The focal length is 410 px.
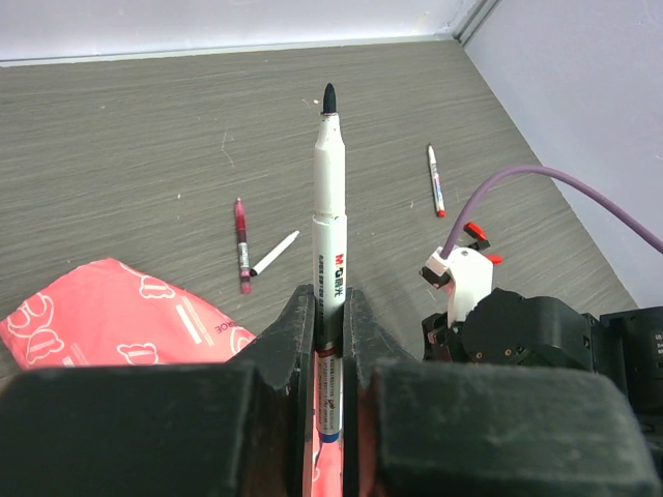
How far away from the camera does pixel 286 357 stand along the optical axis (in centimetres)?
8.5

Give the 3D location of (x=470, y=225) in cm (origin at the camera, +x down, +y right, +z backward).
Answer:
(-3.7, 20.6, -60.2)

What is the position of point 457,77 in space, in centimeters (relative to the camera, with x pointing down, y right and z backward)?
(-33.0, 23.9, -77.1)

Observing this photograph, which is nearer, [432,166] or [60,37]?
[60,37]

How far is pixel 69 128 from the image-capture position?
455 millimetres

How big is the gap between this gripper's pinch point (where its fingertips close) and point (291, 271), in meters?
0.33

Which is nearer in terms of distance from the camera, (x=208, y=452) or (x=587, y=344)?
(x=208, y=452)

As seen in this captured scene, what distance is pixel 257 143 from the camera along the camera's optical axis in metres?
0.54

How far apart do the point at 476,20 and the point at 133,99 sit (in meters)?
0.68

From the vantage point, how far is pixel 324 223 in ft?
0.37

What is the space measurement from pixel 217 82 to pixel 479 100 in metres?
0.48

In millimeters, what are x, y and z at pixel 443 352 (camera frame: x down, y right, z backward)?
(94, 102, -369)

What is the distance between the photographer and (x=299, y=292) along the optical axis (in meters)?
0.14

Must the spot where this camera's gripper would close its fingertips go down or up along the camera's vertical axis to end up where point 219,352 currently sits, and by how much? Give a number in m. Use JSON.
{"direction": "down", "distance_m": 0.081}

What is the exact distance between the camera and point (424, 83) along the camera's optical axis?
2.375 feet

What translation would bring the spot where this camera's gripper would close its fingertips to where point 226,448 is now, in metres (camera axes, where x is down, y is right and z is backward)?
(0.002, -0.008, 0.111)

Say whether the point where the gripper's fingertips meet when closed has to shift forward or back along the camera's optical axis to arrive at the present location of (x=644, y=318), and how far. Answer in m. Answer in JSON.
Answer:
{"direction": "forward", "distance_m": 0.121}

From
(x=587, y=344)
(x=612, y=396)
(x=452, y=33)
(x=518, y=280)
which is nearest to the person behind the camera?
(x=612, y=396)

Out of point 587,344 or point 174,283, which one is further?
point 174,283

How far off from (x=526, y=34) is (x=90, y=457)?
36.10 inches

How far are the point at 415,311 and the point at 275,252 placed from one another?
194 millimetres

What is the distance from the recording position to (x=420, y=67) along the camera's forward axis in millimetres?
738

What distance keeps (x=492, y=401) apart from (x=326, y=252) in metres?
0.09

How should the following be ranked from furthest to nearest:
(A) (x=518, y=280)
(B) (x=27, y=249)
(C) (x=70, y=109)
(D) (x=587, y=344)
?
(A) (x=518, y=280)
(C) (x=70, y=109)
(B) (x=27, y=249)
(D) (x=587, y=344)

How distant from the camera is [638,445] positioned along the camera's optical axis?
3.1cm

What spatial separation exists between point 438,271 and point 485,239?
26.0 cm

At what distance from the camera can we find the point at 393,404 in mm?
42
